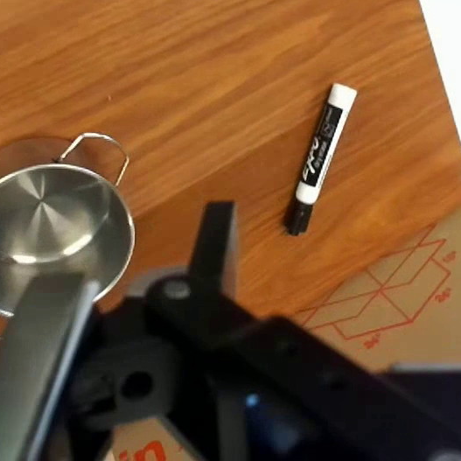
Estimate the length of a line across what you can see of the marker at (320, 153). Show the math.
True size ≈ 12.3 cm
Endpoints: (290, 235), (345, 85)
Size in pixels = √((345 − 290)² + (235 − 85)²) = 160 px
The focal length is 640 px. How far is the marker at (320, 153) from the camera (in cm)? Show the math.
Depth = focal length × true size / size in pixels = 640 × 12.3 / 160 = 49.2 cm
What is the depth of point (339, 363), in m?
0.088
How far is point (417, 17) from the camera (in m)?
0.498
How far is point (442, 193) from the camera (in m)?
0.564
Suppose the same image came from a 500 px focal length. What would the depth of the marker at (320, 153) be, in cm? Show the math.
Depth = focal length × true size / size in pixels = 500 × 12.3 / 160 = 38.4 cm
